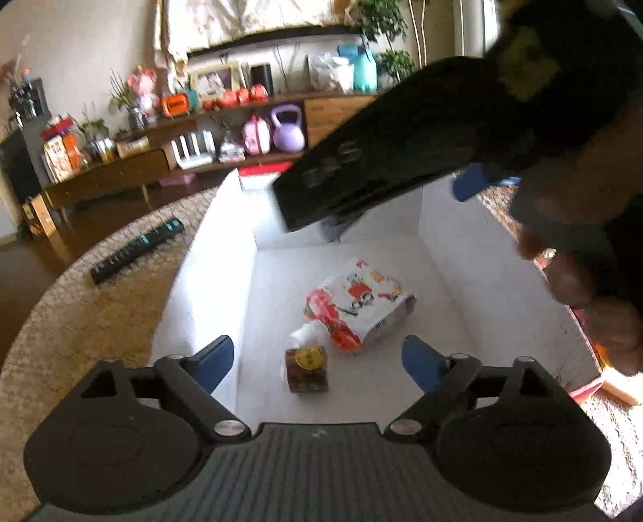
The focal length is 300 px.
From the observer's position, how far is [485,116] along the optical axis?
6.1 cm

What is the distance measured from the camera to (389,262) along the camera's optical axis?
0.32m

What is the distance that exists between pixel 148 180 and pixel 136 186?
0.11 m

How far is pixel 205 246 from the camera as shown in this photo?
207 mm

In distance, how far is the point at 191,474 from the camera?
42 millimetres

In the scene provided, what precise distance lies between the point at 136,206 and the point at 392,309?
1.87m

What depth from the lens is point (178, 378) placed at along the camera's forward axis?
0.08 m

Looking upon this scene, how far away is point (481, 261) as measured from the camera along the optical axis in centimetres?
21.2

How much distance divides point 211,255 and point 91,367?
0.627ft

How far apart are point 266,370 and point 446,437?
0.652 feet

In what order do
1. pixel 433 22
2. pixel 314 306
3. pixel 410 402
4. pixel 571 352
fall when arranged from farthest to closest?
pixel 433 22 → pixel 314 306 → pixel 410 402 → pixel 571 352

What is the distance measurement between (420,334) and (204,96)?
1.83 metres

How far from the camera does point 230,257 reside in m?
0.26

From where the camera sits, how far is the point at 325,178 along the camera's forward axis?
0.306 ft

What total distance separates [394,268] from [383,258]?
20mm

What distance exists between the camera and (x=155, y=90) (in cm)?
141.4

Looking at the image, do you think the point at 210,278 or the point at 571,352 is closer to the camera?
the point at 571,352

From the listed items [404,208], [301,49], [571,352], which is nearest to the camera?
[571,352]

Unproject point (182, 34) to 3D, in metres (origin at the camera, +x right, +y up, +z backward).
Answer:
(-0.777, 1.326, -1.187)

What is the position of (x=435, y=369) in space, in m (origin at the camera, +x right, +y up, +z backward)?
(0.042, -0.036, -0.098)

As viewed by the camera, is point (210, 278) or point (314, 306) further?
point (314, 306)

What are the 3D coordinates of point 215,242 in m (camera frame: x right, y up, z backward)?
(-0.082, 0.020, -0.227)

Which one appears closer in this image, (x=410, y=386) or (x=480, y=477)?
(x=480, y=477)
